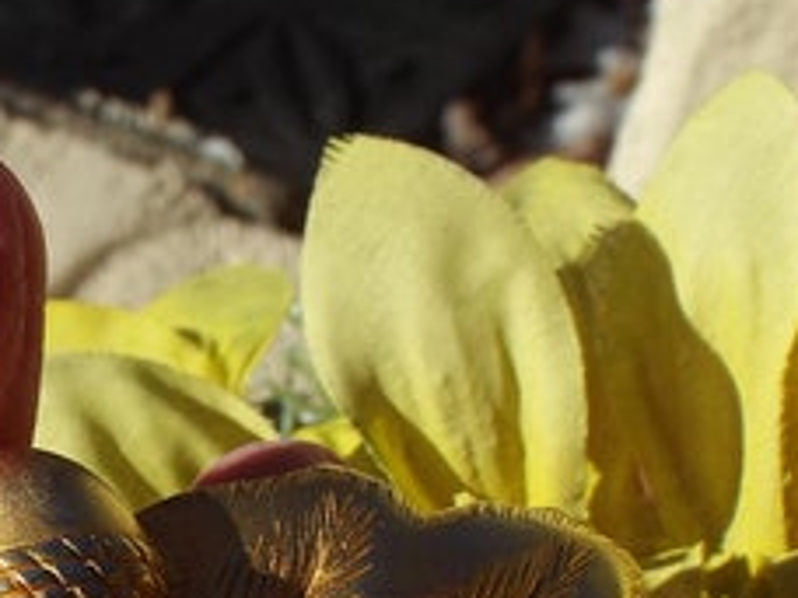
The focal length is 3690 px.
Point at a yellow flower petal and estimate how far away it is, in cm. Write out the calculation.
Position in the image: (747, 267)
Opposite edges: (736, 82), (764, 554)
Apparent span = √((764 − 736)² + (554 − 82)²) = 473 px
True span ≈ 2.9 cm
Depth = focal length × true span ÷ apparent span = 3690 × 2.9 ÷ 473 = 22.6 cm
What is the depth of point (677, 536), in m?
0.235
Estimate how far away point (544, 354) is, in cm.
22.9
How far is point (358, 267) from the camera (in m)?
0.234
